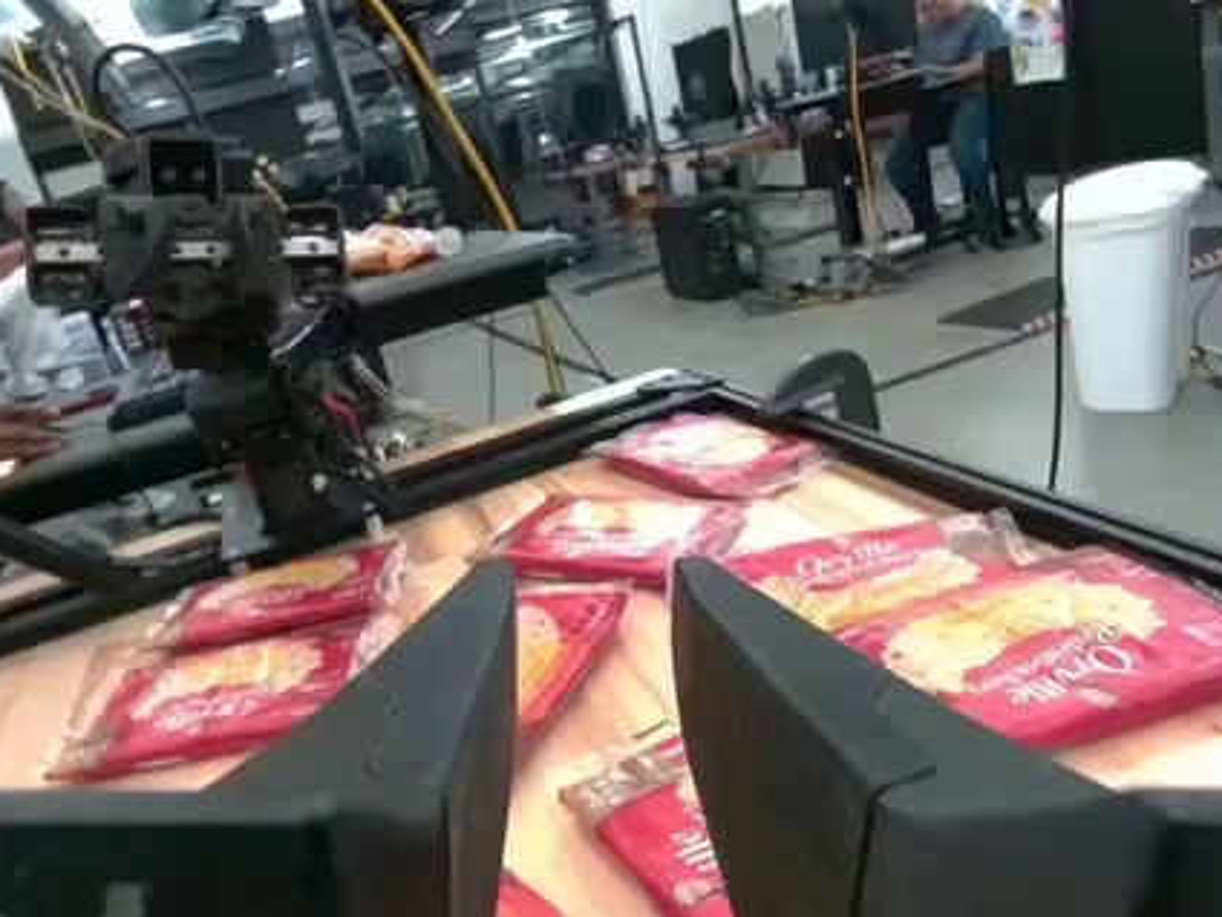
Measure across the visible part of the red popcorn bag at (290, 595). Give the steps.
Physical size ~ 18.2 cm
Edges: (153, 625), (398, 573)
Size in pixels = sqrt((398 - 153)**2 + (625 - 573)**2) = 250 px
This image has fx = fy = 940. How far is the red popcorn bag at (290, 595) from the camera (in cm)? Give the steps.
Distance = focal length * physical size / size in pixels = 940 * 18.2 / 250 = 68.4 cm
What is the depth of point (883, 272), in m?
4.674
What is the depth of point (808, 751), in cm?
6.9
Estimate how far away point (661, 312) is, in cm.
514.9
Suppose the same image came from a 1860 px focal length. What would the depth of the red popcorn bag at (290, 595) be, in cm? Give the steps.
Distance = focal length * physical size / size in pixels = 1860 * 18.2 / 250 = 135.4 cm
